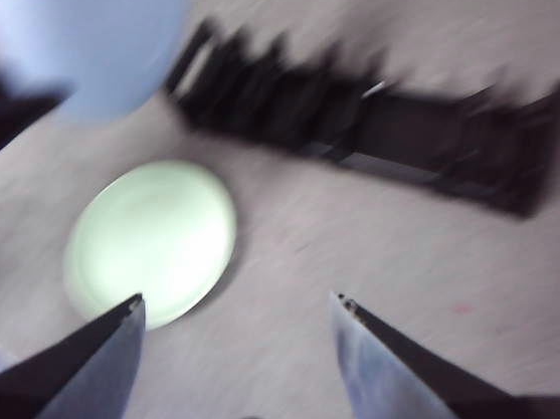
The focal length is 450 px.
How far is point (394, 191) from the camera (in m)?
0.479
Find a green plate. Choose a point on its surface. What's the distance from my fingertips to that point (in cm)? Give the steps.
Where the fingertips would meet: at (245, 305), depth ≈ 13.4 cm
Green plate: at (153, 239), depth ≈ 53.5 cm
Forward = object depth - fingertip depth = 53.5 - 13.4 = 40.1 cm
Right of the fingertips ≈ -11.0 cm
Down from the fingertips ≈ 0.0 cm
Total distance = sqrt(forward^2 + right^2 + down^2) = sqrt(40.1^2 + (-11.0)^2 + 0.0^2) = 41.6 cm
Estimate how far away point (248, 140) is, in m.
0.551
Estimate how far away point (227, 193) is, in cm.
53.7
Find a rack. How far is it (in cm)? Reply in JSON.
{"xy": [369, 119], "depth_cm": 51.3}
